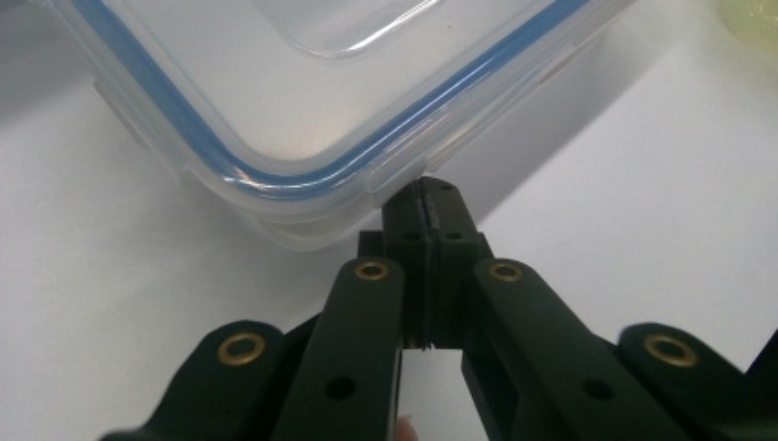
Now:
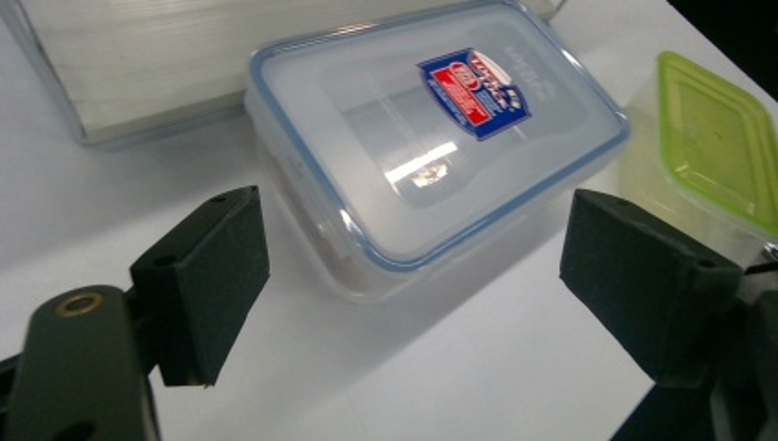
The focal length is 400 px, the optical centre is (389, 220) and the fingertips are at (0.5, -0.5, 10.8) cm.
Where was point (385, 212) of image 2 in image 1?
[258, 76]
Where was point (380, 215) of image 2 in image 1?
[248, 86]
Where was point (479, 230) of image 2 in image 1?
[470, 86]
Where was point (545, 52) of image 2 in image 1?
out of view
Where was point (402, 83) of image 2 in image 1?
out of view
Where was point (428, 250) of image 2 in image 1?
[357, 145]
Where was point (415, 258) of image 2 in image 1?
[328, 165]
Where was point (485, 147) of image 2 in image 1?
out of view
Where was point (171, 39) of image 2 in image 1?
out of view
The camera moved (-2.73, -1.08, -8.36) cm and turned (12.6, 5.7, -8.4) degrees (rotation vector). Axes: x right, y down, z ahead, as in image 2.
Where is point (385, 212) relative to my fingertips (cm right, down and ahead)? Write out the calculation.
In image 1: (258, 76)
Lens distortion: small
With the camera's turn undone = (258, 76) rotated by (-12.6, -5.7, 8.4) degrees = (237, 146)
Disparity in x = 237 − 385 = -148 px
Pixels from centre = 237 − 389 = -152 px
Depth = (focal length × move right − pixels from centre × move ahead) ÷ disparity = (400 × (-2.73) − (-152) × (-8.36)) ÷ (-148) = (-1092 − 1270.72) ÷ (-148) = -2362.72 ÷ (-148) = 16.0 cm
Right of the camera = (x − centre x) × depth ÷ focal length = (385 − 389) × 16.0 ÷ 400 = -0.2 cm
Down from the camera = (y − centre y) × depth ÷ focal length = (212 − 220) × 16.0 ÷ 400 = -0.3 cm
Offset = (right, down, depth) − fingertips = (-0.2, -0.3, 16.0) − (0.5, -0.5, 10.8) = (-0.7, 0.2, 5.2) cm
Is that point where the fingertips would close? no
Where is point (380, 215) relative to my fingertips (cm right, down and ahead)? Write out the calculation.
In image 1: (248, 86)
Lens distortion: small
With the camera's turn undone = (248, 86) rotated by (-12.6, -5.7, 8.4) degrees = (225, 154)
Disparity in x = 225 − 380 = -155 px
Pixels from centre = 225 − 389 = -164 px
Depth = (focal length × move right − pixels from centre × move ahead) ÷ disparity = (400 × (-2.73) − (-164) × (-8.36)) ÷ (-155) = (-1092 − 1371.04) ÷ (-155) = -2463.04 ÷ (-155) = 15.9 cm
Right of the camera = (x − centre x) × depth ÷ focal length = (380 − 389) × 15.9 ÷ 400 = -0.4 cm
Down from the camera = (y − centre y) × depth ÷ focal length = (215 − 220) × 15.9 ÷ 400 = -0.2 cm
Offset = (right, down, depth) − fingertips = (-0.4, -0.2, 15.9) − (0.5, -0.5, 10.8) = (-0.9, 0.3, 5.1) cm
Is that point where the fingertips would close? no
